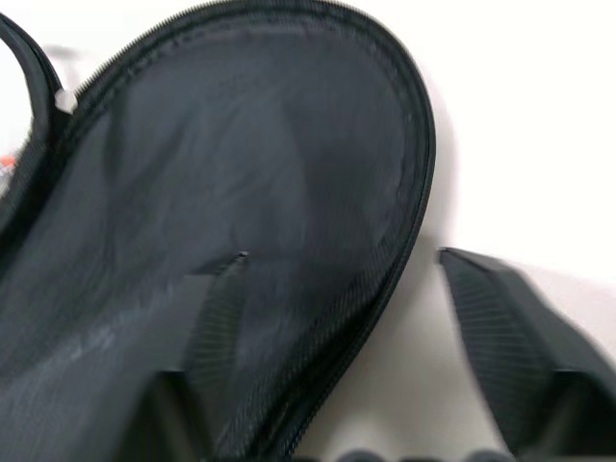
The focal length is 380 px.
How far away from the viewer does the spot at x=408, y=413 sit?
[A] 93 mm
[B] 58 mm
[A]
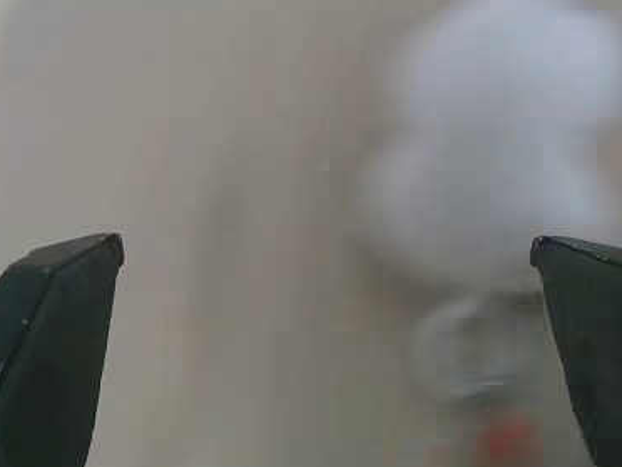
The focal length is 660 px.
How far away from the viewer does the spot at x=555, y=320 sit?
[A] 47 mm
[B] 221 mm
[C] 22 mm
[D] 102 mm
[D]
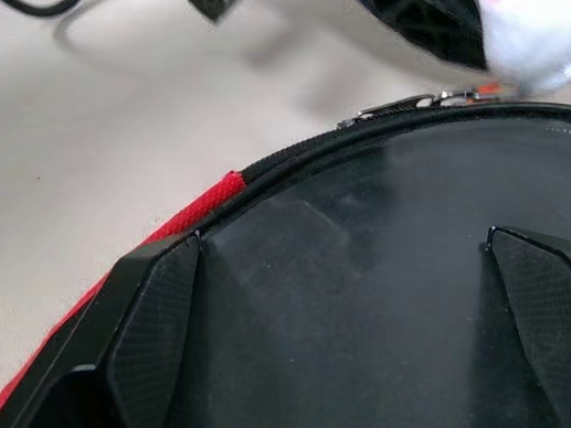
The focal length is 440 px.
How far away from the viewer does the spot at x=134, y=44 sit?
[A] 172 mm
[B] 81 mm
[A]
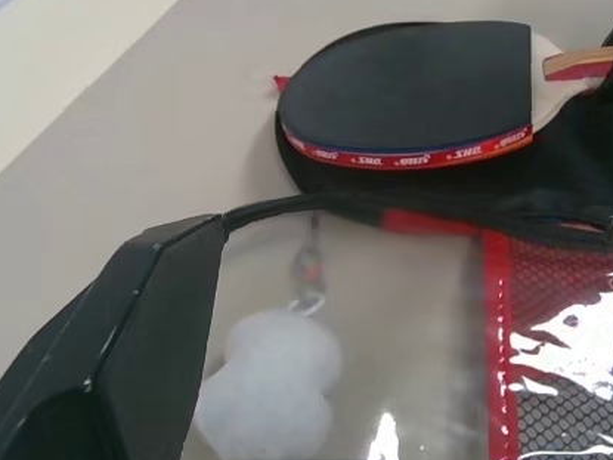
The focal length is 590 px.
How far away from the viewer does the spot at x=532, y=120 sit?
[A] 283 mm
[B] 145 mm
[A]
